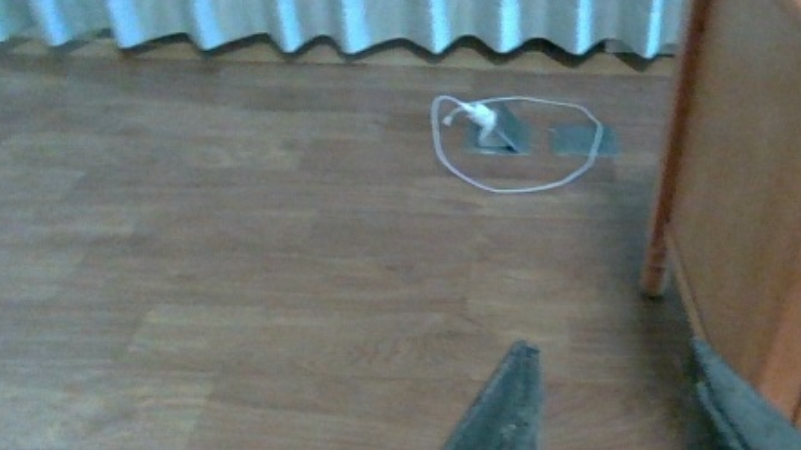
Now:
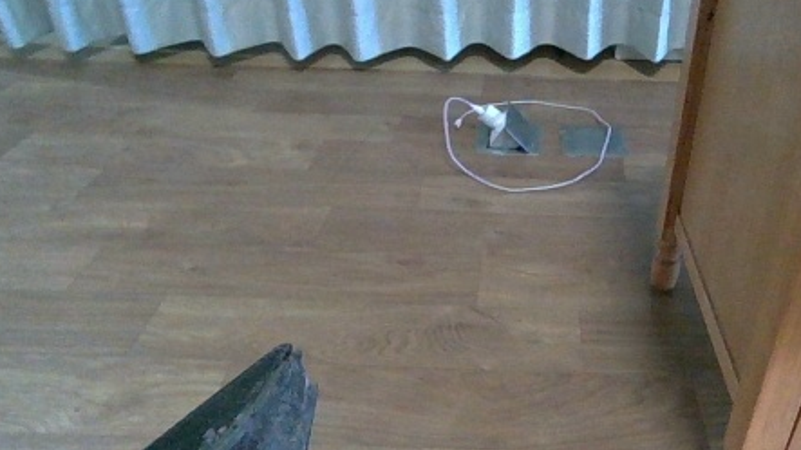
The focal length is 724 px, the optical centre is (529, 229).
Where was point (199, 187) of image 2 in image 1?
[186, 189]
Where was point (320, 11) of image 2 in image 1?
[309, 3]
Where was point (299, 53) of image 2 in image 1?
[288, 44]
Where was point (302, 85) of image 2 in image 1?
[290, 81]
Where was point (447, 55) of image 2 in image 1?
[437, 47]
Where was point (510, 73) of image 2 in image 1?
[500, 66]
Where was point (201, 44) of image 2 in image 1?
[187, 36]
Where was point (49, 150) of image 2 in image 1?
[33, 151]
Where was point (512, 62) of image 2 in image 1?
[502, 55]
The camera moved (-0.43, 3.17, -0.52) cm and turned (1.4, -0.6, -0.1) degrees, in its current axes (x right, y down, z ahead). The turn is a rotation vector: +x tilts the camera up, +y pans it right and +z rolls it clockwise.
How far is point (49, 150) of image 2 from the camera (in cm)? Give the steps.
In image 1: (33, 151)
Lens distortion: small
With the camera's turn undone = (33, 151) rotated by (-1.4, 0.6, 0.1) degrees = (45, 168)
Disparity in y = 168 − 150 = 18 px
Pixels from centre = 168 − 229 = -61 px
Depth = (focal length × move down − pixels from centre × move ahead) / disparity = (724 × 3.17 − (-61) × (-0.52)) / 18 = (2295.08 − 31.72) / 18 = 2263.36 / 18 = 125.7 cm
